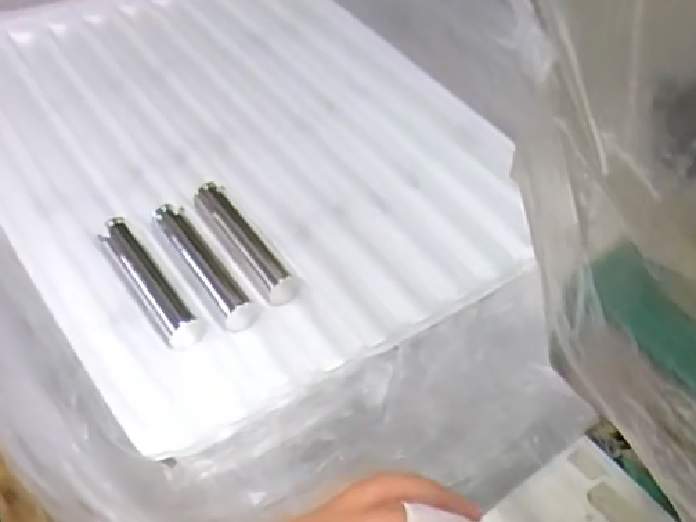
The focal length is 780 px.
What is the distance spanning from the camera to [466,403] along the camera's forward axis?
1.264 ft

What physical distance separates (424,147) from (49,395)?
11.01 inches

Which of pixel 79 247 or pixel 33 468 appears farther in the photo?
pixel 79 247

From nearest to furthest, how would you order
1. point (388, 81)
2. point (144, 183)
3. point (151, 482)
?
point (151, 482), point (144, 183), point (388, 81)

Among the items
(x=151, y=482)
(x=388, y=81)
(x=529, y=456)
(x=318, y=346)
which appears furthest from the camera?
(x=388, y=81)

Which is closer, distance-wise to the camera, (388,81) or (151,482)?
(151,482)

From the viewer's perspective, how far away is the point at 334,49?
23.85 inches

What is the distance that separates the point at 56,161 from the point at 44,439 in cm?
19.9

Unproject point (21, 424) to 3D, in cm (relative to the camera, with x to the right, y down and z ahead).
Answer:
(-16.7, 8.4, 40.6)

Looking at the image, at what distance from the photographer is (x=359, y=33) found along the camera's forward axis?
24.56 inches

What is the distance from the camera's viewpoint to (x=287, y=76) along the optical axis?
0.579 m

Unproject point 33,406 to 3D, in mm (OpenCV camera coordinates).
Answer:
(-163, 75, 412)

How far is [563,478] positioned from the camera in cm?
38.1

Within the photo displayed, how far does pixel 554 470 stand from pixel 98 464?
221 millimetres

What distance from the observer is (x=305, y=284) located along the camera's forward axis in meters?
0.454

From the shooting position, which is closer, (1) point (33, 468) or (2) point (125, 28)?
(1) point (33, 468)

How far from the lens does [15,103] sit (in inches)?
21.94

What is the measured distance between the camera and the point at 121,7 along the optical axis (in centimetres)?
65.2

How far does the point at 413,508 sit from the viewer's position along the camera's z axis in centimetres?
31.0

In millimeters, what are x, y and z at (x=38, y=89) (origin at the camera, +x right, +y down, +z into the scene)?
(-222, -123, 567)

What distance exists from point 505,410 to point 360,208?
172 millimetres

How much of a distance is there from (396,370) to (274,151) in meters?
0.207

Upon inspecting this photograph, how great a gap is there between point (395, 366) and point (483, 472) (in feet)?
0.229
